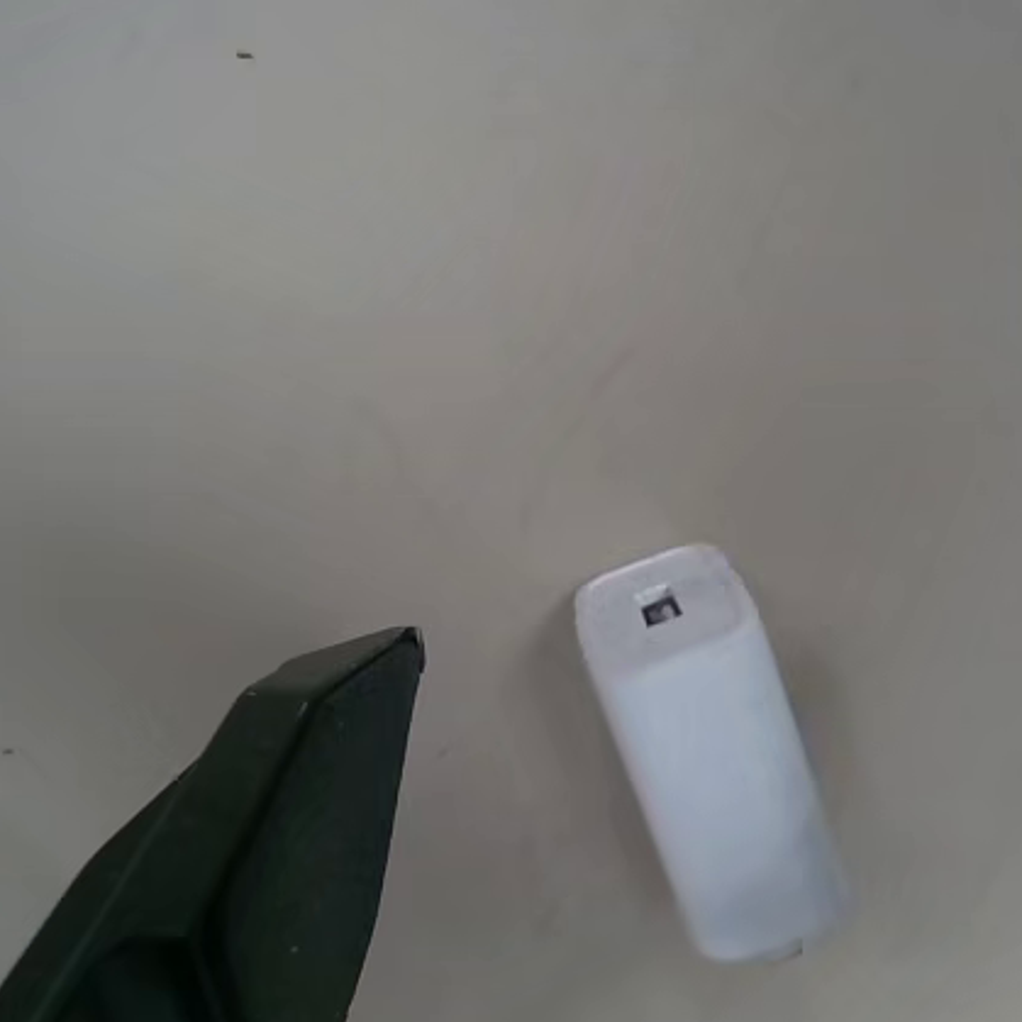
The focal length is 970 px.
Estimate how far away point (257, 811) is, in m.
0.065
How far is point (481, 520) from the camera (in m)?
0.133
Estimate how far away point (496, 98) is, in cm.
11.5
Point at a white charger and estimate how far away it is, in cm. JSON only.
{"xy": [711, 745], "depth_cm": 11.7}
